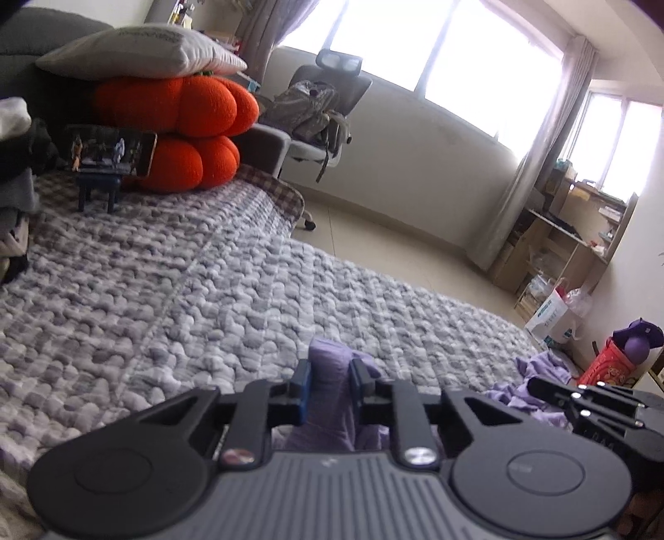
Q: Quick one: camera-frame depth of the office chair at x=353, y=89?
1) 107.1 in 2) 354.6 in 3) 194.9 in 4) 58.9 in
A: 4)
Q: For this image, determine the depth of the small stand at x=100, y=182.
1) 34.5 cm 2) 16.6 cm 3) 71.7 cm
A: 1)
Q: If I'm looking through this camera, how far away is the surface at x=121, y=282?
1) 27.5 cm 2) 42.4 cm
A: 1)
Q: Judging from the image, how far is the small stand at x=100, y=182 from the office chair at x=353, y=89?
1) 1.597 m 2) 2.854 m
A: 1)
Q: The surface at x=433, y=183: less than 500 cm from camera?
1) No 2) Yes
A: 2)
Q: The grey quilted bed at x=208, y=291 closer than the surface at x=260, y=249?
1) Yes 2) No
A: 1)
